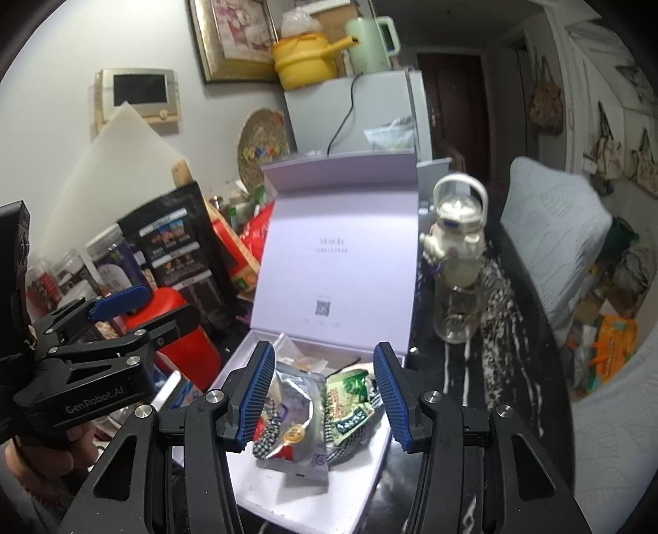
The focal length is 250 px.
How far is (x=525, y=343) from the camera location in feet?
0.964

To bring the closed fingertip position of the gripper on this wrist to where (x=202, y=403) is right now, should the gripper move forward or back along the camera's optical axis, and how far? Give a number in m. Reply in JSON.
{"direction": "back", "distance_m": 0.058}

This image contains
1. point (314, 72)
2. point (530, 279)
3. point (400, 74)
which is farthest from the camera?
point (314, 72)

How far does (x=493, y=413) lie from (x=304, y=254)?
31.3cm

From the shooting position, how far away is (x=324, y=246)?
0.342m

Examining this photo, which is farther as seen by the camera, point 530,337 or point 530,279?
point 530,279

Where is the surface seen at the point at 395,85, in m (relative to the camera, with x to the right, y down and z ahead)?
(0.241, -0.663, 0.647)

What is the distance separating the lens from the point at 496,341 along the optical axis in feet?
1.033

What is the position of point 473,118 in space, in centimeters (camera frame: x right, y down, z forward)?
(205.9, -223.7, 250.5)

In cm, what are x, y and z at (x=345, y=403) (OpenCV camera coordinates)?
(2.1, 12.3, 23.0)

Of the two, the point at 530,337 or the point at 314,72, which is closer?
the point at 530,337

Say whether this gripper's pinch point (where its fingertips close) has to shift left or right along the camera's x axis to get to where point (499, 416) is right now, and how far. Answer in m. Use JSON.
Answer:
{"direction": "right", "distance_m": 0.058}

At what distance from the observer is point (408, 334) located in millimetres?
278

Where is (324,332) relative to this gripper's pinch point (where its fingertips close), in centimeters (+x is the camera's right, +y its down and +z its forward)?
(0.0, 3.0, 18.7)

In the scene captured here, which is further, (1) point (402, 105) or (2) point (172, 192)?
(1) point (402, 105)

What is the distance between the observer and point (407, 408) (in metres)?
0.073

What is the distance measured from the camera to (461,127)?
2.675 m

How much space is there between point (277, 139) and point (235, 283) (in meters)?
0.467

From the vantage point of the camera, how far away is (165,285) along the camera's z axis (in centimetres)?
34.6

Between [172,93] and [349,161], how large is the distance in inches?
20.05

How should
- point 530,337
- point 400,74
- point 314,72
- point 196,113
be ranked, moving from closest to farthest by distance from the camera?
point 530,337 < point 196,113 < point 400,74 < point 314,72

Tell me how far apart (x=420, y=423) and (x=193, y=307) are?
141 mm

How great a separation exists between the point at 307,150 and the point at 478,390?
94.3 centimetres

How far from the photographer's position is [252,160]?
1.797 feet

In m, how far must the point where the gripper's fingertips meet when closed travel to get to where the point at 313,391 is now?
0.143

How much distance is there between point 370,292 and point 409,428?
242 millimetres

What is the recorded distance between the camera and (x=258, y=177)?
0.585 meters
